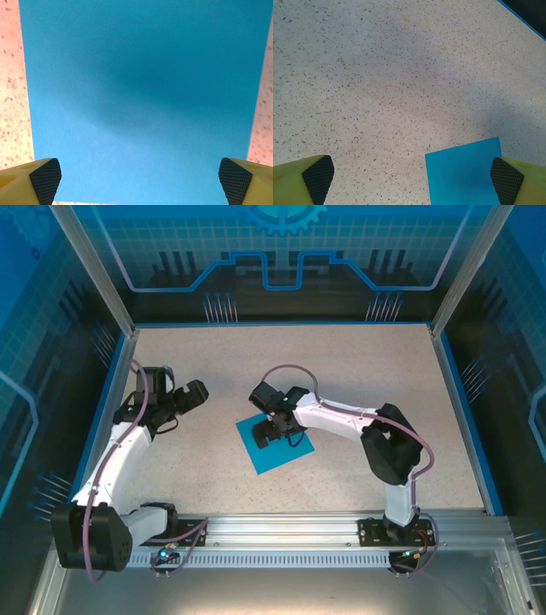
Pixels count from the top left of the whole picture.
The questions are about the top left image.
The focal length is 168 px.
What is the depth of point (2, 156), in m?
0.15
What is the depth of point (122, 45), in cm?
13.0
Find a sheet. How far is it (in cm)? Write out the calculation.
Position in the image: (140, 85)
Endpoints: (29, 102), (256, 102)
Size in the image = 256 - 29 = 227 px
True size ≈ 18.9 cm
Distance from the camera = focal length × true size / size in the image = 168 × 18.9 / 227 = 14.0 cm
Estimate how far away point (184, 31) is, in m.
0.13
